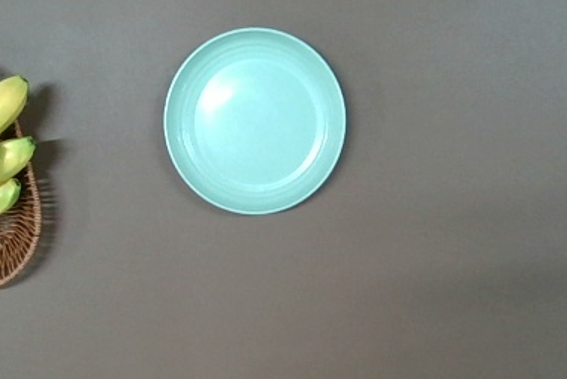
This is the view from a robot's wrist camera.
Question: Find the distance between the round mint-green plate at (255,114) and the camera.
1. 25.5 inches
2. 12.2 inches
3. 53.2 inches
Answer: 1. 25.5 inches

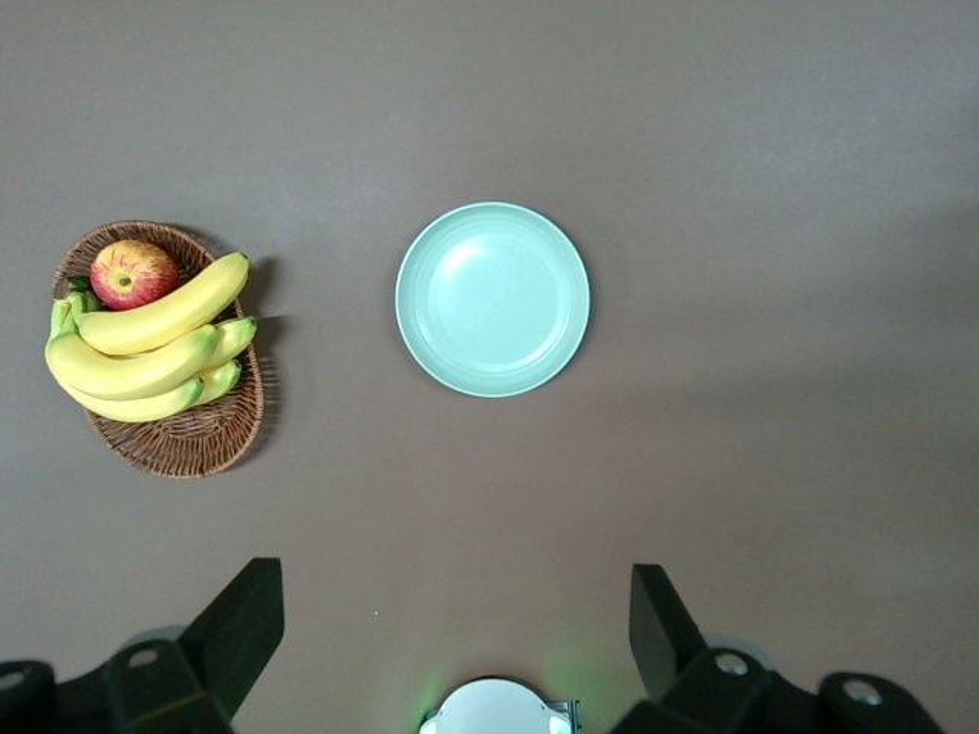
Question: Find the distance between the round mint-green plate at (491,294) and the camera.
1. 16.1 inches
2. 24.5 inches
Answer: 2. 24.5 inches

